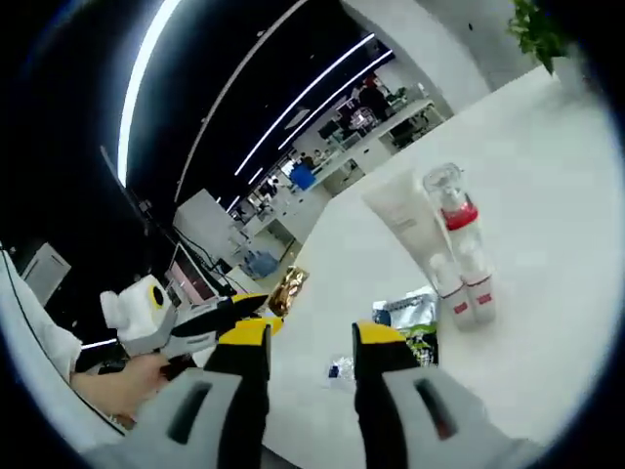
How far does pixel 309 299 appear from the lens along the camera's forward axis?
51.7 centimetres

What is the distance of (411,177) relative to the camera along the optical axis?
0.543 feet

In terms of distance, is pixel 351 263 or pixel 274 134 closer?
pixel 351 263

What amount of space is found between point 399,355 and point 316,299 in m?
0.435

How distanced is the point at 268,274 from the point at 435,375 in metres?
3.868

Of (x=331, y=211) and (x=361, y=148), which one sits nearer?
(x=331, y=211)

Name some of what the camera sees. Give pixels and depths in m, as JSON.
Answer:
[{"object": "sachet", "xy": [290, 288], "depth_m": 0.214}, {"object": "tube", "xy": [400, 210], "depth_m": 0.182}]

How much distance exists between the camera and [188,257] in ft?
1.927

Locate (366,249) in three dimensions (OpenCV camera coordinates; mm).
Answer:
(141, 40, 502)

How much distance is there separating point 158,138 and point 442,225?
328.8 centimetres

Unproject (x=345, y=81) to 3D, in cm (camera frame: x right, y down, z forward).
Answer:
(87.2, -385.0, 409.3)

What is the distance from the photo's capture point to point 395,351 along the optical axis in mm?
74

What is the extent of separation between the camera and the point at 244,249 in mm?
4087

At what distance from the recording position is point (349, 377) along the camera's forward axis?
0.794 ft

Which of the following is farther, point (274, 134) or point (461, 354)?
point (274, 134)

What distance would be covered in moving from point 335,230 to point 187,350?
2.242 ft

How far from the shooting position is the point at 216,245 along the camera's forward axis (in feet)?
13.683

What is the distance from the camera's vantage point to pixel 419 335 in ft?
0.707
